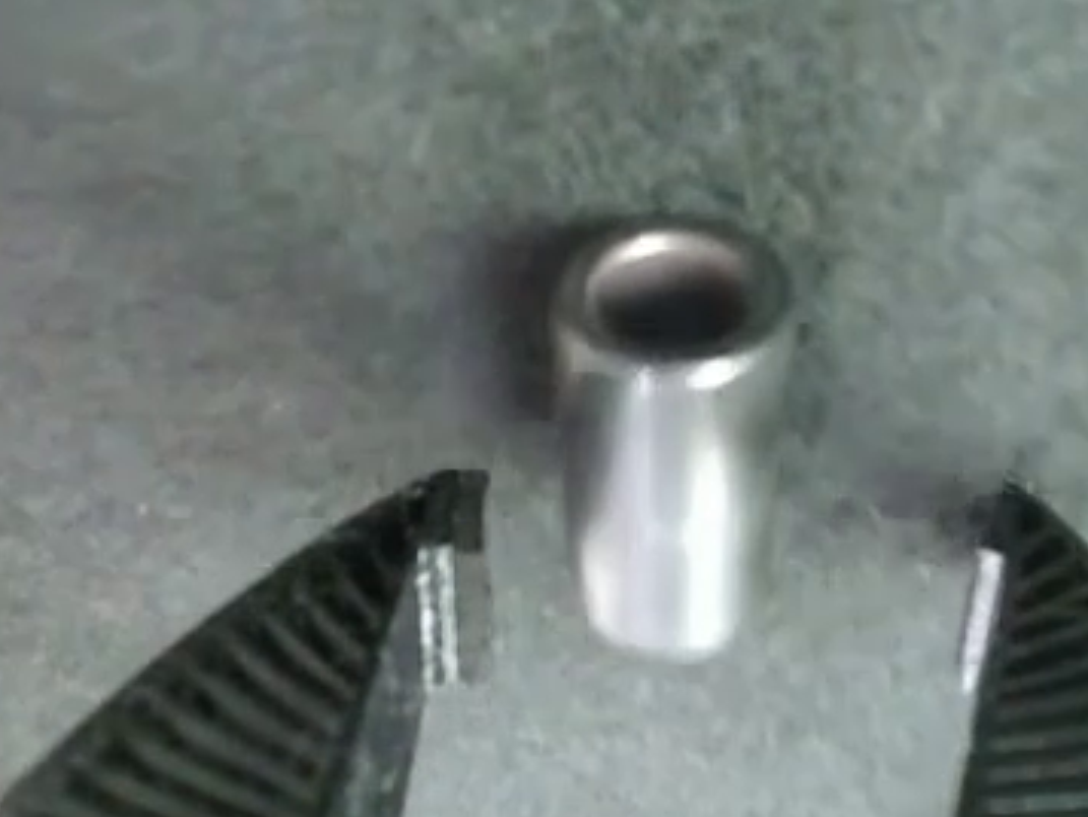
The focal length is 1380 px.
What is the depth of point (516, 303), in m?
0.13
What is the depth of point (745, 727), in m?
0.17
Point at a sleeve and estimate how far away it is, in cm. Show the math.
Pixel: (668, 431)
Edge pixels: (562, 440), (766, 440)
Apparent size = 766 - 562 = 204 px
Actual size ~ 1.8 cm
Depth = focal length * actual size / apparent size = 1380 * 1.8 / 204 = 12.2 cm
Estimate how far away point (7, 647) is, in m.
0.18
